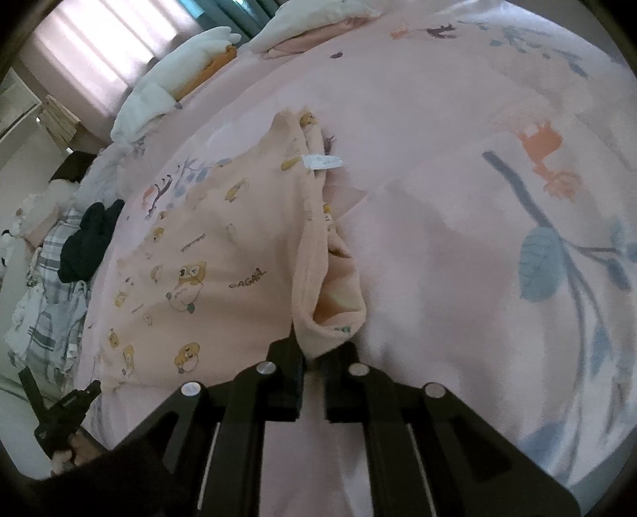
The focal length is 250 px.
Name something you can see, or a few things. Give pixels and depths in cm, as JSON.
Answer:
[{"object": "pink bedcover", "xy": [438, 247], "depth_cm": 10.6}, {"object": "small peach garment", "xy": [207, 254], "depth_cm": 17.9}, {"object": "white label", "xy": [322, 162], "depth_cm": 16.0}]

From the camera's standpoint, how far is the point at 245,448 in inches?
1.79

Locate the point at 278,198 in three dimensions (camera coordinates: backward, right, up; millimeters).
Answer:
(-160, -27, 42)

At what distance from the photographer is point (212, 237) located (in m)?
0.19

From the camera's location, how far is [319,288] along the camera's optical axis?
0.10 m

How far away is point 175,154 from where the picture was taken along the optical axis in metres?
0.48

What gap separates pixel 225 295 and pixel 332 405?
0.10 metres

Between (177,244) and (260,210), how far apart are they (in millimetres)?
115

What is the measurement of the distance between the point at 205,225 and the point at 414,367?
0.20m

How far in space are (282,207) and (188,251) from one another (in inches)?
4.12

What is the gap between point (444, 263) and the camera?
101 mm

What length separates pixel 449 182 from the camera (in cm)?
11.8

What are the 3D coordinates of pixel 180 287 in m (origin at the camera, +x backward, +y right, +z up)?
(-0.174, -0.111, -0.021)

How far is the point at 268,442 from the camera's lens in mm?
95

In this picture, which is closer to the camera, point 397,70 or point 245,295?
point 245,295

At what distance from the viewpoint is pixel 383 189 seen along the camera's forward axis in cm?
13.7

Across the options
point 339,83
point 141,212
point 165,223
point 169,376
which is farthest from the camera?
point 141,212

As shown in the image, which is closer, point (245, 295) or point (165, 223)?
point (245, 295)
